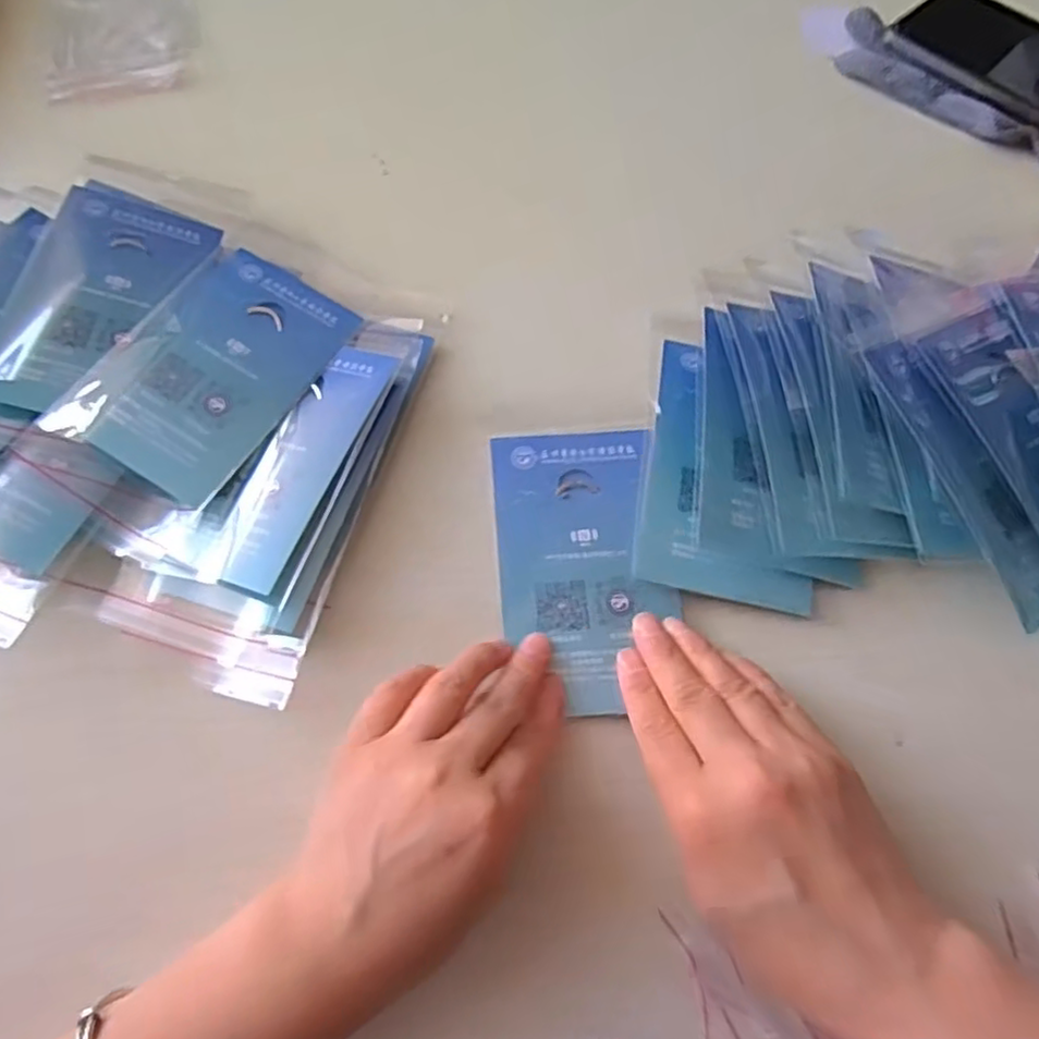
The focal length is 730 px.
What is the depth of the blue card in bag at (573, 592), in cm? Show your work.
Edge pixels: (579, 433), (599, 716)
Physical size ≈ 13.1 cm
Apparent size = √((599 − 579)² + (716 − 433)²) = 284 px
Distance = focal length × physical size / apparent size = 730 × 13.1 / 284 = 33.7 cm
